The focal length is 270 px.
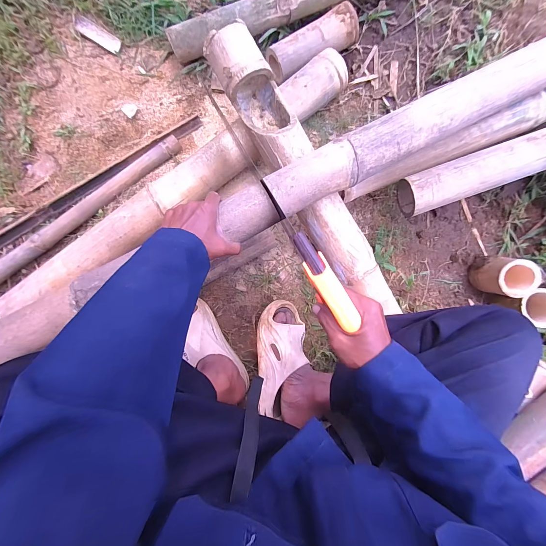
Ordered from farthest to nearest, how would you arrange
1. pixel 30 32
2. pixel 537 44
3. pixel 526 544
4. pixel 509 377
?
pixel 30 32
pixel 537 44
pixel 509 377
pixel 526 544

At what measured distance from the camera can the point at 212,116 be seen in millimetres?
621

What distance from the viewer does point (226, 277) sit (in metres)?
0.626

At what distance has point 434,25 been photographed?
0.628m

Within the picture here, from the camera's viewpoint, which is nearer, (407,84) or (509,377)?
(509,377)

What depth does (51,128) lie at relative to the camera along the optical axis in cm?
58.9

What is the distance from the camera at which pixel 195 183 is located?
1.774 ft

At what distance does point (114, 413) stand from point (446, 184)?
565 mm

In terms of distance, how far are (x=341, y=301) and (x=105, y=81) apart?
27.27 inches

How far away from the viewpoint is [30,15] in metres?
0.564

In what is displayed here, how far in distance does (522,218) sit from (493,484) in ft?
2.094

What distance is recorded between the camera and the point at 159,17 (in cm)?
58.5

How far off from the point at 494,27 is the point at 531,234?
0.479 metres

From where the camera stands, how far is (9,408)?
186 mm

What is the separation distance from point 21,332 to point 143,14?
67.8 centimetres

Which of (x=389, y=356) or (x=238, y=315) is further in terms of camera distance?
(x=238, y=315)

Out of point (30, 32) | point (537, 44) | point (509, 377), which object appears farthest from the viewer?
point (30, 32)

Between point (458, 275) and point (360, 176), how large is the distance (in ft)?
1.332

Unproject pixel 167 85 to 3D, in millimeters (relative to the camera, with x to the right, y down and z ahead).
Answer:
(-236, -419, 610)

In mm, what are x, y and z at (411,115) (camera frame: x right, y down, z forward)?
(213, -242, 418)

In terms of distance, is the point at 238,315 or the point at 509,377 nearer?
the point at 509,377

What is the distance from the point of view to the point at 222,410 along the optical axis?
410 mm

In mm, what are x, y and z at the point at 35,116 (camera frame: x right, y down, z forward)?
(-508, -336, 584)
